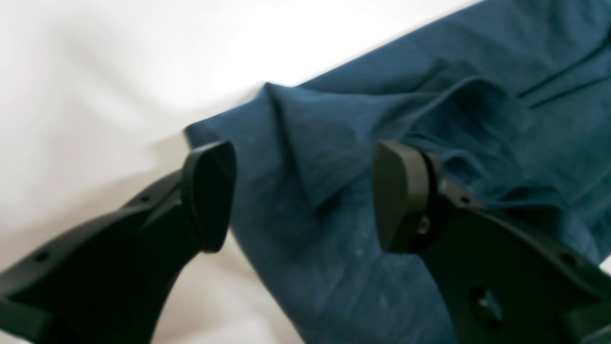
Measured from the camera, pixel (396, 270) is 0.152 m away.
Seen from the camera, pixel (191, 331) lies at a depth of 0.172 m.
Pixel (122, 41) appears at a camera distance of 0.157 m.
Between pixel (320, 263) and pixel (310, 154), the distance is 0.065 m.
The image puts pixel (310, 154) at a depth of 0.147 m.
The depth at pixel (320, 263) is 0.155 m.
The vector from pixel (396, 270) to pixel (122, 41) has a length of 0.216 m.
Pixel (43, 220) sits 0.170 m from the camera.
